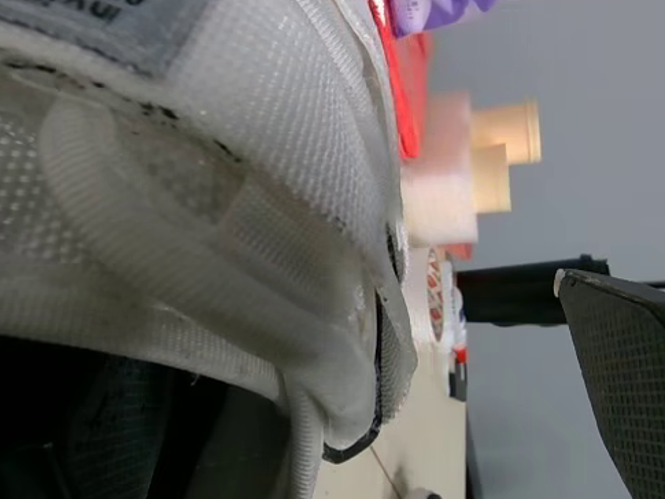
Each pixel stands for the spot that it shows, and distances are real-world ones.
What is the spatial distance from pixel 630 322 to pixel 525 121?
432 mm

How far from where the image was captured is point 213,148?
5.6cm

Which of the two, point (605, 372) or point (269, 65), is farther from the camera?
point (605, 372)

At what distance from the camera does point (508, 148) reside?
0.473 meters

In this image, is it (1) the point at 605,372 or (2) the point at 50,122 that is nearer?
(2) the point at 50,122

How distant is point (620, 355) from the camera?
7.8cm

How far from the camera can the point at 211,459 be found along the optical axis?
7.9cm

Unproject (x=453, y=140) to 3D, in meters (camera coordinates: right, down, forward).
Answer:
(0.100, -0.091, 0.450)

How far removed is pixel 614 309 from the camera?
0.264 ft

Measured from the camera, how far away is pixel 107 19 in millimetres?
53

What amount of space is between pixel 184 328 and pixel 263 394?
0.044 ft

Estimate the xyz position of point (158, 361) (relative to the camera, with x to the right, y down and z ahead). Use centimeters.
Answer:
(-1.8, 1.2, 5.6)

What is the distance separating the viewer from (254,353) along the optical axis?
0.061m

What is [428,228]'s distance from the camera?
0.468 metres

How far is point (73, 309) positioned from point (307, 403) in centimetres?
3.0

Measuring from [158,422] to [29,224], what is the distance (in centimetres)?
3.3

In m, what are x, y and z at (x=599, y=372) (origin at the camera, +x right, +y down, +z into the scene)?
(0.042, 0.019, 0.085)

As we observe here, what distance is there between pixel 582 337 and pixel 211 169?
0.070 metres

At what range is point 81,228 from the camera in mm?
53

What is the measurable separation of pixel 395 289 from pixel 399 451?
0.325 meters
